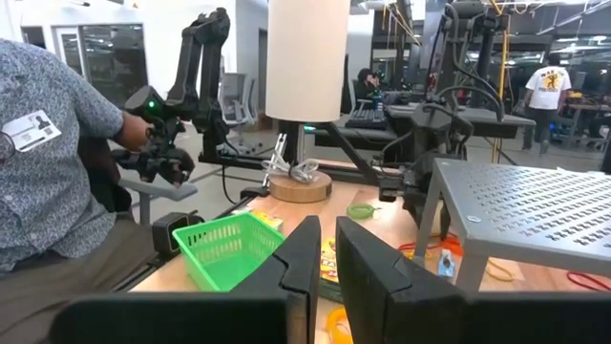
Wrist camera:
<question>Roughly how much farther back than point x=514, y=203 is the person at x=48, y=172? Roughly is fine. Answer in a sentence.</question>
<answer>It's 420 mm farther away.</answer>
<question>Roughly how much farther back than point x=600, y=288 is point x=294, y=53? Roughly is fine. Answer in a sentence.</question>
<answer>It's 159 mm farther away.</answer>
<question>Roughly how much farther back than point x=41, y=268 is point x=477, y=115? Roughly is fine. Answer in a sentence.</question>
<answer>It's 394 mm farther away.</answer>
<question>Is point x=47, y=304 more distant from the camera than 280 mm? Reply YES or NO.</question>
<answer>YES</answer>
<question>Is point x=270, y=106 less than 1000 mm away from where the picture was taken? Reply YES or NO.</question>
<answer>YES</answer>
<question>How far are point x=600, y=288 and the person at x=48, y=172 from each other? Roughly is fine. Answer in a sentence.</question>
<answer>That's roughly 1015 mm.</answer>
